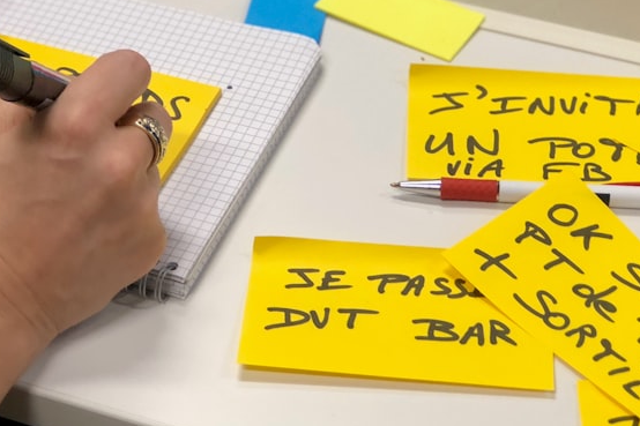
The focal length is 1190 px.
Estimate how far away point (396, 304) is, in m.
0.60
